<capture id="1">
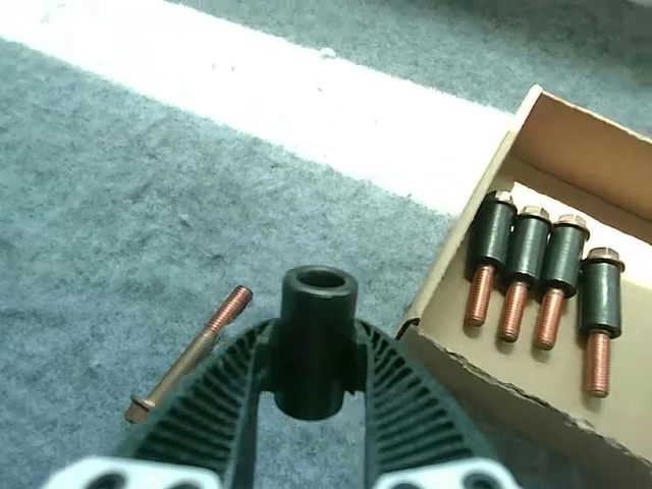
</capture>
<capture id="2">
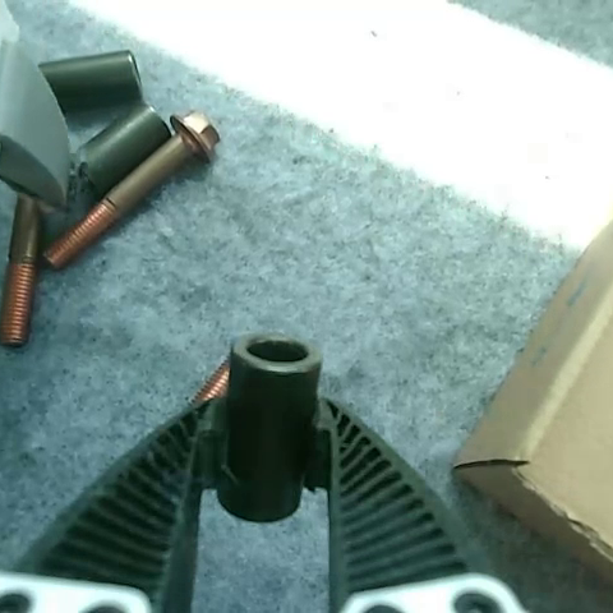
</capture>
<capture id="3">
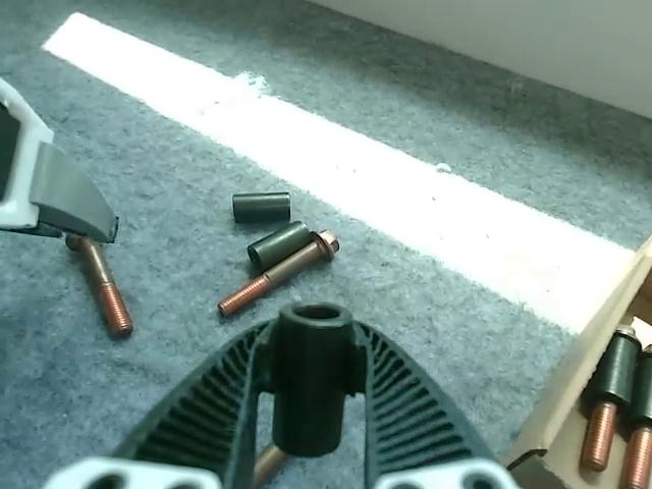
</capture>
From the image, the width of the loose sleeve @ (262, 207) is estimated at 0.018 metres.
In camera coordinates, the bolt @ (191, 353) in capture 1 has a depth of 0.202 metres.
